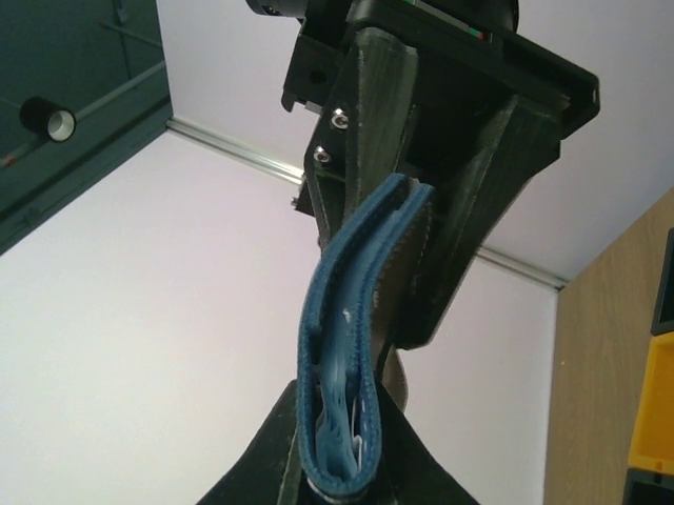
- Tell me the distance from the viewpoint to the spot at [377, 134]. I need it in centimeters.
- Roughly 10.7 centimeters
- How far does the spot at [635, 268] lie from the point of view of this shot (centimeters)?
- Roughly 59.5 centimeters
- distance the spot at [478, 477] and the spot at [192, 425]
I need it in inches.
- Roughly 16.8 inches
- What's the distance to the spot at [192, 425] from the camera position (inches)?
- Roughly 23.1 inches
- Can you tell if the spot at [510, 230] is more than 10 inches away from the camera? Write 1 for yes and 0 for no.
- 1
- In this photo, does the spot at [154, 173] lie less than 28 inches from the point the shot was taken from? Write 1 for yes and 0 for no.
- 0
